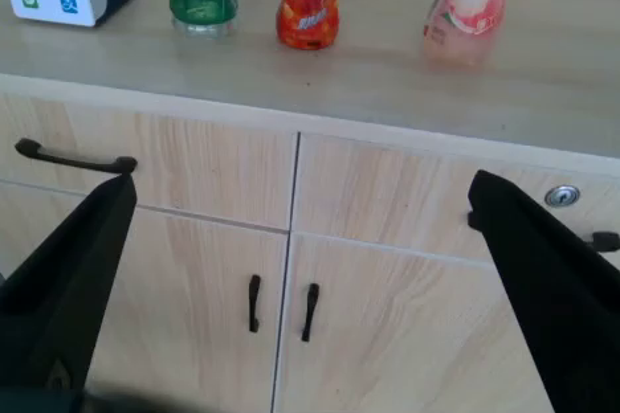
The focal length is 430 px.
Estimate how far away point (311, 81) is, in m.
0.38
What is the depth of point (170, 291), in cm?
58.8
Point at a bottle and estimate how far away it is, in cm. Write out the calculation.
Pixel: (309, 16)
Opposite edges: (280, 6), (337, 8)
Span in the image = √((337 - 280)² + (8 - 6)²) = 57 px
Actual span ≈ 5.1 cm
Depth = focal length × actual span / span in the image = 430 × 5.1 / 57 = 38.5 cm
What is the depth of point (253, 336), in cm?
64.0
